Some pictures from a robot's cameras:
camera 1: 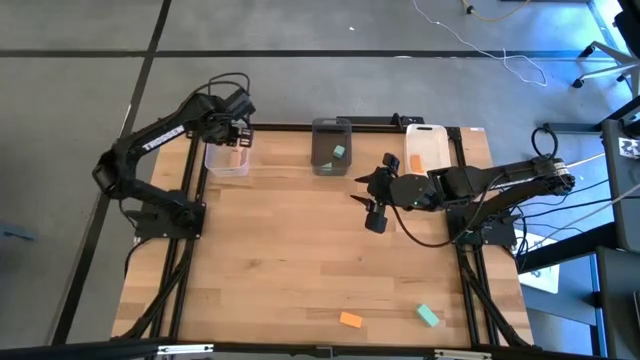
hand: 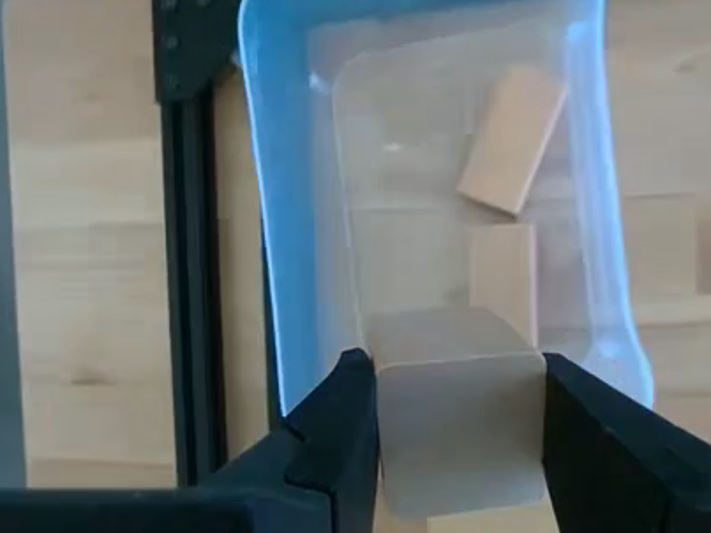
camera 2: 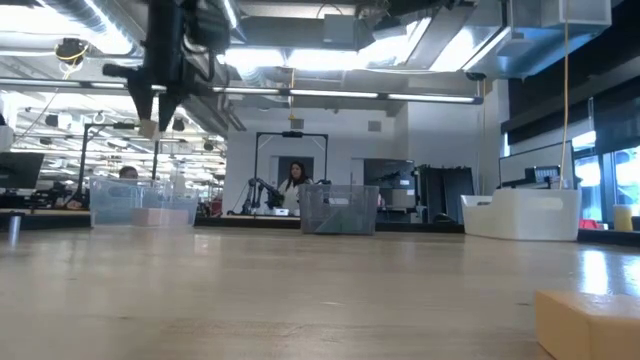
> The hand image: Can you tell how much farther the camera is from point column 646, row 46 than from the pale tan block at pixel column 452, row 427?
Estimated 17.1 centimetres.
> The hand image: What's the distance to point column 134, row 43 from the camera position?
Roughly 35.1 centimetres from the viewpoint.
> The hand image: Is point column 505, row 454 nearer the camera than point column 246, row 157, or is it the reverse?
The nearer one is point column 505, row 454.
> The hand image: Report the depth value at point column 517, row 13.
I'd estimate 28.6 centimetres.
